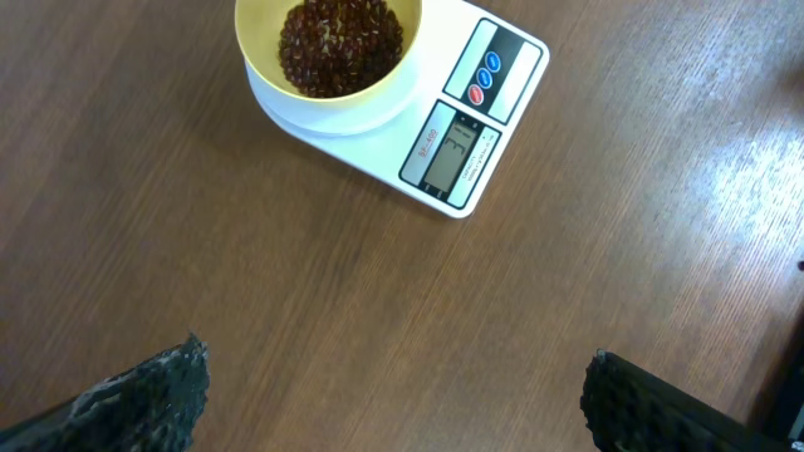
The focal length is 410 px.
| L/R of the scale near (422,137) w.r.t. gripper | right |
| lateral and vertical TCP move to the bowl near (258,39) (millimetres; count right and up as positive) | -98, 65 |
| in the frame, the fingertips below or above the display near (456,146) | below |
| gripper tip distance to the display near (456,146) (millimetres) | 236 |
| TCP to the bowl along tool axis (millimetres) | 231 |
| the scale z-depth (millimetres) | 307 |
